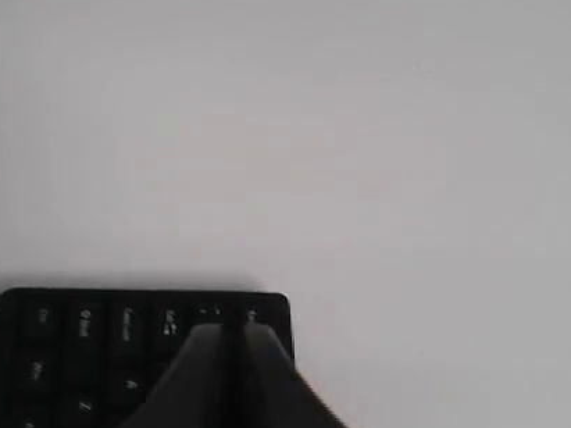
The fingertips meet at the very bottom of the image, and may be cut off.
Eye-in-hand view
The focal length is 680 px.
Depth estimate for the keyboard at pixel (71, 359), please. (in mm)

300 millimeters.

How far apart sideways are the gripper tips and the keyboard, and in what direction (mm)?

66 millimeters to the left.

